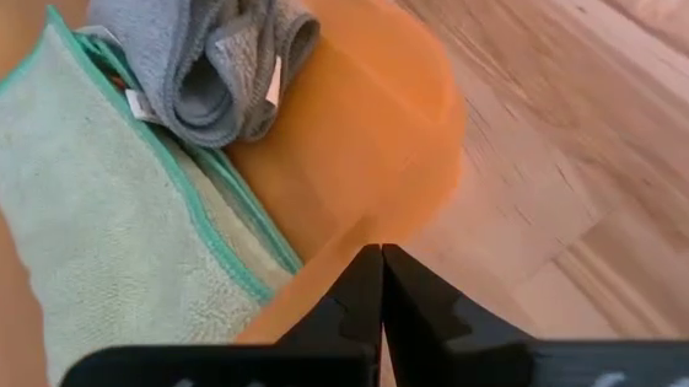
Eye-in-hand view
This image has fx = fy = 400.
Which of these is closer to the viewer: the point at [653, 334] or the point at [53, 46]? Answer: point at [653, 334]
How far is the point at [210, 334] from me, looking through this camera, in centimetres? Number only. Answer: 13.1
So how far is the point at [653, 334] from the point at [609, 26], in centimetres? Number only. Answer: 9.8
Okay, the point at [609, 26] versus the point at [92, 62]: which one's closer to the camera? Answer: point at [609, 26]
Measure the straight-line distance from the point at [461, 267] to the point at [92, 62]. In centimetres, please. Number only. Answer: 17.9
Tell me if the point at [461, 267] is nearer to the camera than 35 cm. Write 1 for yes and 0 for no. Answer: 1
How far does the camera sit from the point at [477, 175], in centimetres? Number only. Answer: 14.3
